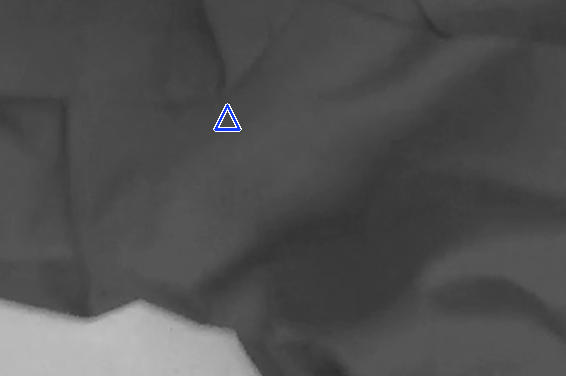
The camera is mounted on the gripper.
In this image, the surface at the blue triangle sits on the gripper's left.
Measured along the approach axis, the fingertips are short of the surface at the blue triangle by eight centimetres.
